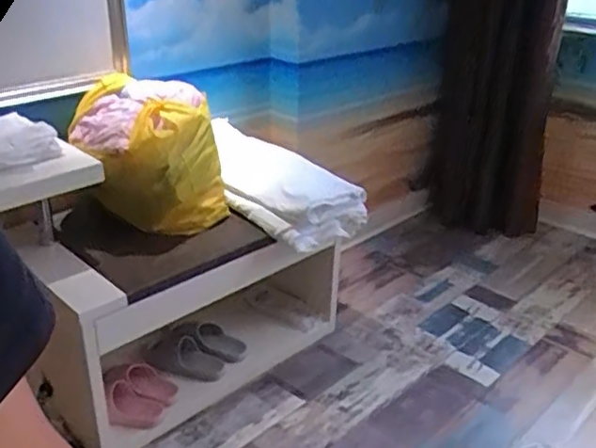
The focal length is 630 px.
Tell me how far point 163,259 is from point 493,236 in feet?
4.71

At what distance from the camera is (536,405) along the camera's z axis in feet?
5.37

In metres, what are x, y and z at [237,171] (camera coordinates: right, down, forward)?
(-0.149, -0.128, 1.545)

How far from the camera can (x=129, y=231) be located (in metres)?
1.42

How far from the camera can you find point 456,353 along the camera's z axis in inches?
71.66

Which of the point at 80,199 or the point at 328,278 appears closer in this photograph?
the point at 80,199

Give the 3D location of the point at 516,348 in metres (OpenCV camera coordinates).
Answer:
(0.647, 0.369, 1.862)

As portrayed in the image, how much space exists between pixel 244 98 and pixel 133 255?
24.59 inches

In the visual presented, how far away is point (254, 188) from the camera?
1.51 m

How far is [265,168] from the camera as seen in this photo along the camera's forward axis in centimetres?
154.5

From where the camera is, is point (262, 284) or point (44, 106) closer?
point (44, 106)

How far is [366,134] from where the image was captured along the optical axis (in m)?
2.63

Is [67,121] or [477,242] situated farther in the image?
[477,242]

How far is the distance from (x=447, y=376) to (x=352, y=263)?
1.717ft

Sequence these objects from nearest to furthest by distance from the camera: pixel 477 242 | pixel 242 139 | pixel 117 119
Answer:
1. pixel 117 119
2. pixel 242 139
3. pixel 477 242

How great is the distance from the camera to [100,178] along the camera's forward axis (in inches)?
50.45

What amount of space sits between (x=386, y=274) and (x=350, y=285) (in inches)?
9.89

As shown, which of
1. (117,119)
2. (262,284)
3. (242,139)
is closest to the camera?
(117,119)

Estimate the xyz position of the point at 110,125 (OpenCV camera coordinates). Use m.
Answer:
(-0.396, -0.208, 1.330)

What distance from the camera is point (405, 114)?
2412 millimetres

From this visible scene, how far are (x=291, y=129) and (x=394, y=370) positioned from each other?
2.416 ft

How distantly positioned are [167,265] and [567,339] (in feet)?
3.94

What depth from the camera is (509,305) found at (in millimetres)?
2005
